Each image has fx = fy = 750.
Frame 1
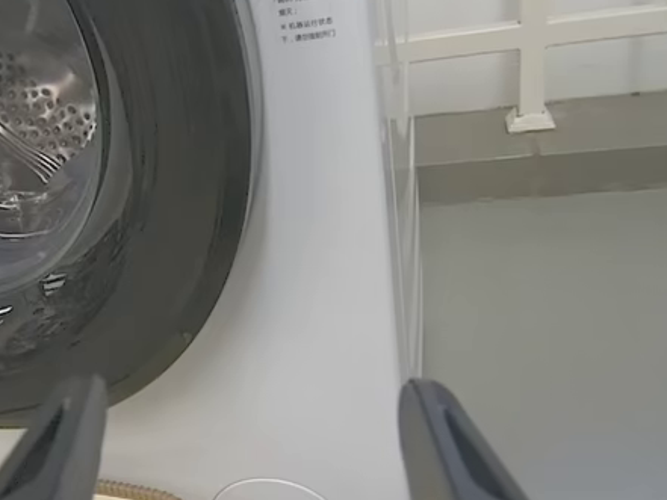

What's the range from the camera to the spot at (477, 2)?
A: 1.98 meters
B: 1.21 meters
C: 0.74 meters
B
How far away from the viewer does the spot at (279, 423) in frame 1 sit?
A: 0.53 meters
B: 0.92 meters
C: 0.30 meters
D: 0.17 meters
A
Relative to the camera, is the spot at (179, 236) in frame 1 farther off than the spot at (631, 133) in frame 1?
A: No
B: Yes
A
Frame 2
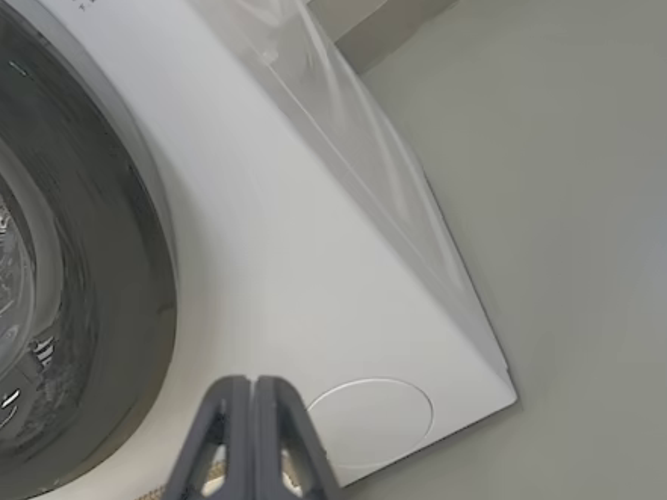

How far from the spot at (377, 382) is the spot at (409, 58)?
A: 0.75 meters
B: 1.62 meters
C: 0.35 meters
A
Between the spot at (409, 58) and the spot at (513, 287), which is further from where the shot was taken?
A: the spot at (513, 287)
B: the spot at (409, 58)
B
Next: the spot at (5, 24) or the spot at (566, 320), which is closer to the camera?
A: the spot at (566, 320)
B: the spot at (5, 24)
B
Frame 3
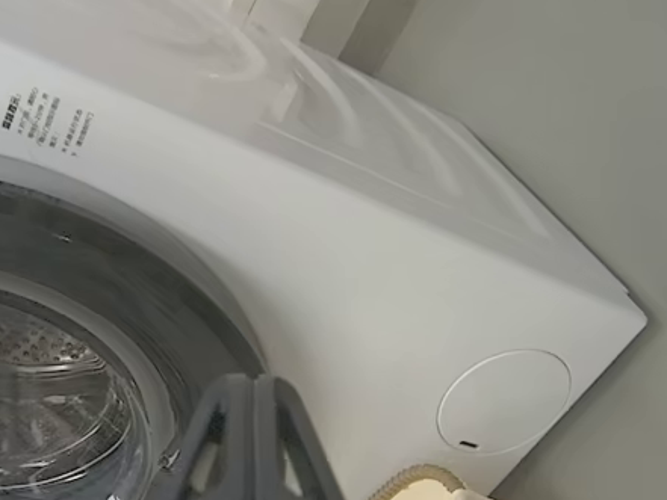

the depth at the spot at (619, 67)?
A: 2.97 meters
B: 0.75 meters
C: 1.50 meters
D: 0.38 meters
B
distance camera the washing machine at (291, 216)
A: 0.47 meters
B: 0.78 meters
A
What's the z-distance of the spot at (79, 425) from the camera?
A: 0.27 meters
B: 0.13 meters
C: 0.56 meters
C
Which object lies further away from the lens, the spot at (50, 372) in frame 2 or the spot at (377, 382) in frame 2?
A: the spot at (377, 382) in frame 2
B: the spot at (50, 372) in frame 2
A
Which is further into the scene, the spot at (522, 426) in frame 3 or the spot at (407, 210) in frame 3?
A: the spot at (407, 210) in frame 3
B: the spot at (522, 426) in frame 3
B
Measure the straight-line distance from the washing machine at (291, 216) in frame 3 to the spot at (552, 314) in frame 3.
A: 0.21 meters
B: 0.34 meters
A
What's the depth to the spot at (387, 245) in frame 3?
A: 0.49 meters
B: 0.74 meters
A
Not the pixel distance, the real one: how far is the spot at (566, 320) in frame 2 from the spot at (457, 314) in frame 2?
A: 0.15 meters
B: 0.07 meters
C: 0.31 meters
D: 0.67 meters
A
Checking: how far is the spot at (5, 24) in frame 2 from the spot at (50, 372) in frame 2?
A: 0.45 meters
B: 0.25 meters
B
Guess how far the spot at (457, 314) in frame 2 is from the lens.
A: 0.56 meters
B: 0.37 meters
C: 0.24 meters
A
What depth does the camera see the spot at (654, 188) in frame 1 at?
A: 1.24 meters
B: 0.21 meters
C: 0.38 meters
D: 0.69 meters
A
